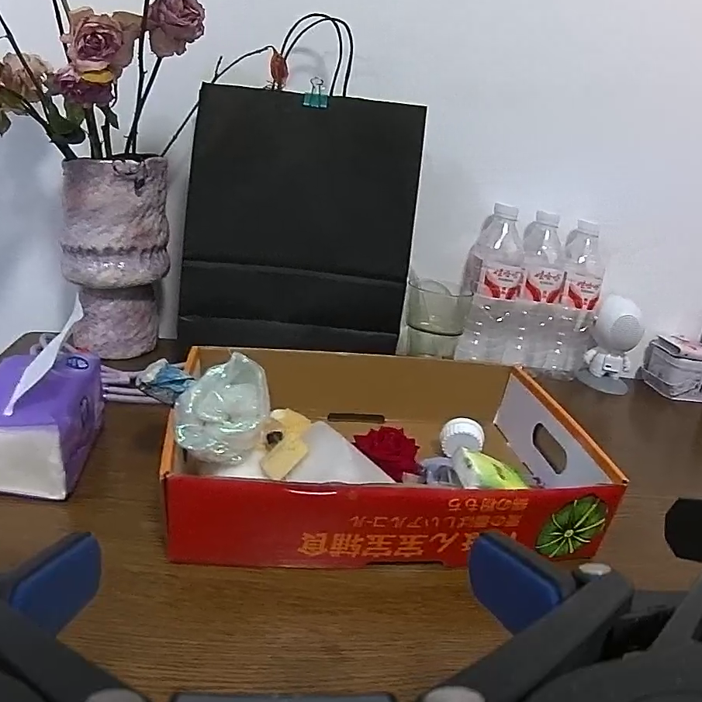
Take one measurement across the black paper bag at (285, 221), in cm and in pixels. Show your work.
Actual size ≈ 24.9 cm
Endpoints: (186, 212), (411, 234)
Size in pixels = √((411 − 186)² + (234 − 212)²) = 226 px
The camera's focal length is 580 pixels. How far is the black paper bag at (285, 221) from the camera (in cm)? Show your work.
Distance from the camera = focal length × actual size ÷ size in pixels = 580 × 24.9 ÷ 226 = 63.9 cm
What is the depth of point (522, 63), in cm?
63.1
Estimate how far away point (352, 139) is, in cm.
58.7
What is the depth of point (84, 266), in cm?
62.2
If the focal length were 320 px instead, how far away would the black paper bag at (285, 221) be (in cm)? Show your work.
Distance from the camera = focal length × actual size ÷ size in pixels = 320 × 24.9 ÷ 226 = 35.3 cm
